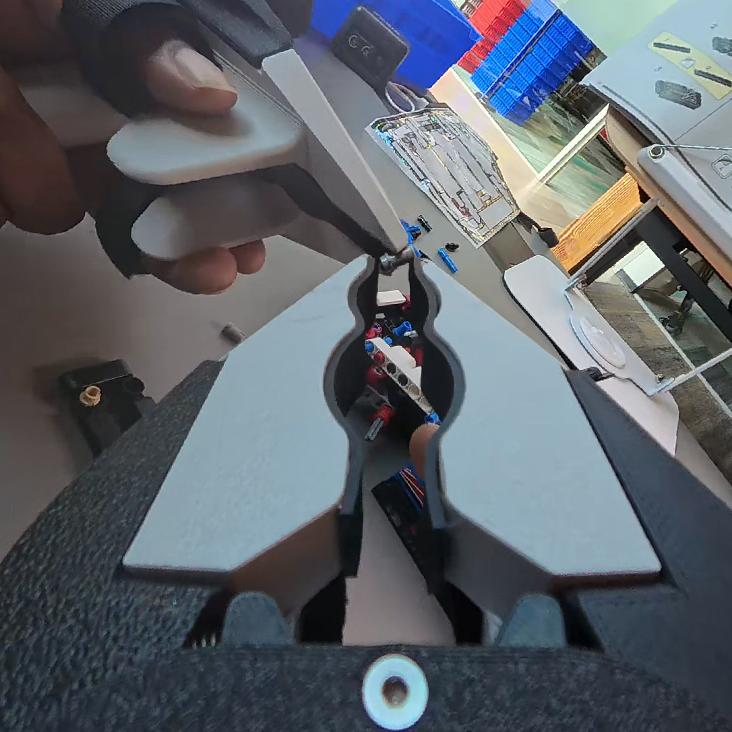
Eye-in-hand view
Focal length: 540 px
sensor-to-sticker sheet located at x=445, y=169 distance (centimeters) = 54.7
camera proximity the point at x=304, y=128 vs the tan pin located at x=94, y=393 = point at x=304, y=128
nearer the camera, the point at x=356, y=58 or the point at x=602, y=40 = point at x=356, y=58
the point at x=480, y=214 range from camera (centimeters) = 55.3
the point at x=119, y=220 distance from viewpoint (centimeters) = 17.8
the point at x=162, y=137 distance from lens (centimeters) = 14.0
